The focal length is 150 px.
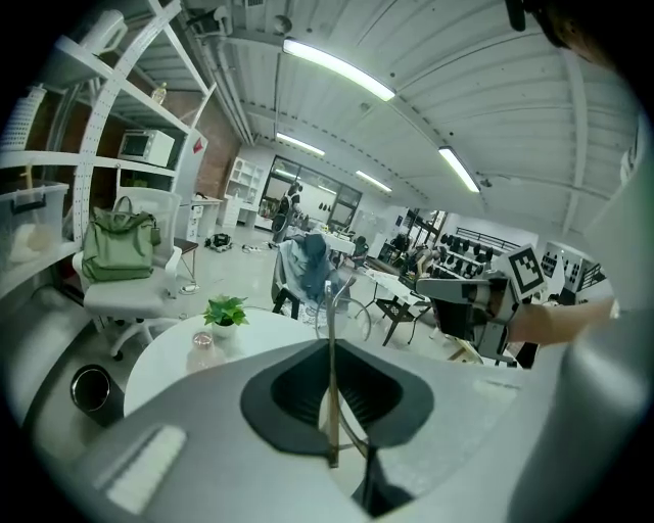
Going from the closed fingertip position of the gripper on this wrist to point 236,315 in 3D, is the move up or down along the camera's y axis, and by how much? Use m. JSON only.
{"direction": "down", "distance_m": 0.063}

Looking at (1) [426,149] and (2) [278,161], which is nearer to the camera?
(1) [426,149]

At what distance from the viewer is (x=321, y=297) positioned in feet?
3.334

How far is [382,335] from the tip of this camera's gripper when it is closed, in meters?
1.923

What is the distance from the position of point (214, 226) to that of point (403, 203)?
523.0cm

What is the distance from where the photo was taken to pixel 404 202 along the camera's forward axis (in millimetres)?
4556

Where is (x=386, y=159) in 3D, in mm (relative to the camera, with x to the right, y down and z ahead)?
(1325, -2364, 3043)

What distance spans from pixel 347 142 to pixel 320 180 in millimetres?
1579

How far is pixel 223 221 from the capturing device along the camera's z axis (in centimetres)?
343.0

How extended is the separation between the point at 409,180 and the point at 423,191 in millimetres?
590

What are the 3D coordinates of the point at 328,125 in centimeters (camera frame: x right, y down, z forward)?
(-0.9, -274.4, 247.6)

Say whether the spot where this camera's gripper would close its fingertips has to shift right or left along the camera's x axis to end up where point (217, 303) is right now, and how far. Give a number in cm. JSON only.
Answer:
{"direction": "left", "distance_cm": 25.6}

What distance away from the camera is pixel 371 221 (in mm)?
4773

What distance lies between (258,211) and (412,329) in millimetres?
4918

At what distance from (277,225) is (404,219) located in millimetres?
4048

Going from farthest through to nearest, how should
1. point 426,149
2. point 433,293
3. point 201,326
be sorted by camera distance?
point 426,149 → point 201,326 → point 433,293

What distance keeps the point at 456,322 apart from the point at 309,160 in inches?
202.53

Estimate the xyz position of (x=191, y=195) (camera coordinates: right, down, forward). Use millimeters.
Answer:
(-1691, -827, 1441)

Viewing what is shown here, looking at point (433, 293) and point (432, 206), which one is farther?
point (432, 206)

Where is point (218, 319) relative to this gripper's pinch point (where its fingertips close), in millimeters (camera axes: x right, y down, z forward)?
(-244, 68, 168)

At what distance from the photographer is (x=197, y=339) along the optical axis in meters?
0.183

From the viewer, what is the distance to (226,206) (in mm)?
3371

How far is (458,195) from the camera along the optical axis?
2886 millimetres

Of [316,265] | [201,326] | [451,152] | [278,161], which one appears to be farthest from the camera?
[278,161]

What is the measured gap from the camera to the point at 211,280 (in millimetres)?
1433

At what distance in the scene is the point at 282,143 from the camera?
3837 millimetres

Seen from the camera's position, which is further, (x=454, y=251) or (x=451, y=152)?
(x=454, y=251)
